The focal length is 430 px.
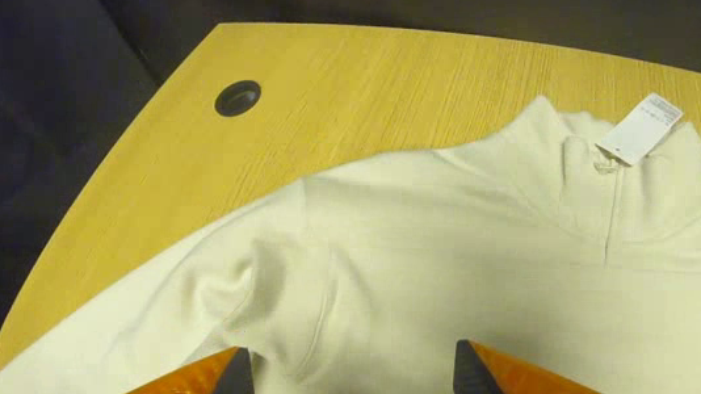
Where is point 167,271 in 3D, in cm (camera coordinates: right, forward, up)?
(-15.5, 33.1, -7.4)

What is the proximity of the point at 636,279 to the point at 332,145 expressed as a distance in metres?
0.285

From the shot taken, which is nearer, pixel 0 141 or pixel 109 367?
pixel 109 367

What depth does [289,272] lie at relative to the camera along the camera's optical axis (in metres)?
0.292

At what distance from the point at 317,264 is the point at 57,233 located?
0.348 m

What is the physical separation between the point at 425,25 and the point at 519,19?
0.115 meters

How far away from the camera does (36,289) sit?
1.222 ft

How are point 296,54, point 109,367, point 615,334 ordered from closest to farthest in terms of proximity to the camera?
1. point 615,334
2. point 109,367
3. point 296,54

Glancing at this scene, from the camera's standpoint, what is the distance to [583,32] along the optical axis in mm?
358

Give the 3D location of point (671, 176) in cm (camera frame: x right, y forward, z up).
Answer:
(25.6, 26.5, 1.2)

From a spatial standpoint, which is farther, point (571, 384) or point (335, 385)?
point (335, 385)

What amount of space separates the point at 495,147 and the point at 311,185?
152 mm

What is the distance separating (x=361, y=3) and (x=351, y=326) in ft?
1.334

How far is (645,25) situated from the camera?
309 millimetres

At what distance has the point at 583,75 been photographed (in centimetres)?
36.0

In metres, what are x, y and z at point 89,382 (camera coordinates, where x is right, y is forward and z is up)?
(-0.228, 0.286, -0.192)

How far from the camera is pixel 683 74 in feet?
1.073

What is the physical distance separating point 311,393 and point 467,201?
190 millimetres

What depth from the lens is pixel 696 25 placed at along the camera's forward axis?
27.2cm

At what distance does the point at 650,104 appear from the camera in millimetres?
312

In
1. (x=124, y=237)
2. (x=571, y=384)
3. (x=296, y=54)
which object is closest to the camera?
(x=571, y=384)

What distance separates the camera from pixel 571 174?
0.294 m

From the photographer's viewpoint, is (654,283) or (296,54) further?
(296,54)
